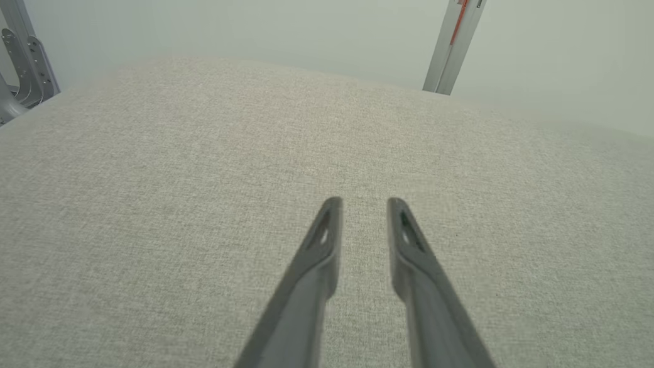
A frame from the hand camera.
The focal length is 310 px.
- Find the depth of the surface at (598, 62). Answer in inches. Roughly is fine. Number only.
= 27
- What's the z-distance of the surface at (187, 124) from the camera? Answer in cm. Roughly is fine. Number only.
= 30
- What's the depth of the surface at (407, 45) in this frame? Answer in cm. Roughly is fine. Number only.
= 71
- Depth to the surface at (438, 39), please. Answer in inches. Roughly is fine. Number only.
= 27
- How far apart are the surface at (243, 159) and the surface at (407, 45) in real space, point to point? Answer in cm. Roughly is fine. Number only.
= 60
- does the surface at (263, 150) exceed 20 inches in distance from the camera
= no
